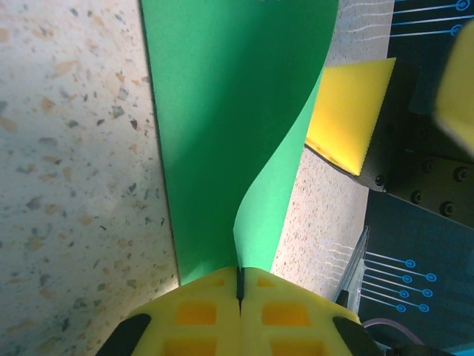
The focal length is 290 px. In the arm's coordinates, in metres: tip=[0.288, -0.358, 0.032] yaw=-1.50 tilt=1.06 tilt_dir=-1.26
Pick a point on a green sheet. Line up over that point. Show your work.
Green sheet: at (235, 64)
Going straight down, the gripper lands at: (207, 271)
Offset right in the image ≈ 0.010 m
Offset up in the image ≈ 0.067 m
Image right, in the arm's axes = (cos(yaw), sin(yaw)) = (cos(-1.50), sin(-1.50)) = (0.071, -0.997)
Image up, in the arm's axes = (-sin(yaw), cos(yaw)) = (0.997, 0.071)
Move = offset right × image right + offset up × image up = 0.010 × (0.071, -0.997) + 0.067 × (0.997, 0.071) = (0.068, -0.005) m
Goal = tip + move = (0.288, -0.358) + (0.068, -0.005) = (0.356, -0.363) m
Distance to move = √(0.068² + (-0.005)²) = 0.068 m
Lined up to begin with (within 0.02 m)? 0.068 ≥ 0.02, so no
